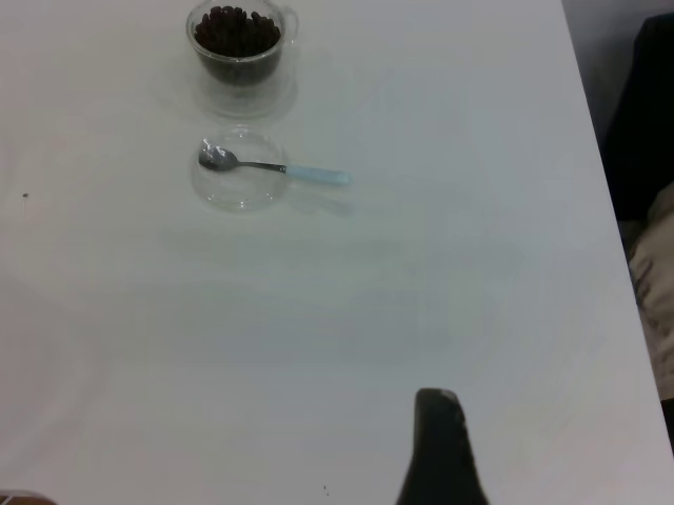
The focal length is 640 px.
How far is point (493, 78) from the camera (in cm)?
63.4
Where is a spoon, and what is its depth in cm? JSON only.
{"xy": [216, 158], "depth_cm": 56.7}
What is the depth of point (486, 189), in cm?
56.5
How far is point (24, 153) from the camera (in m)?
0.556
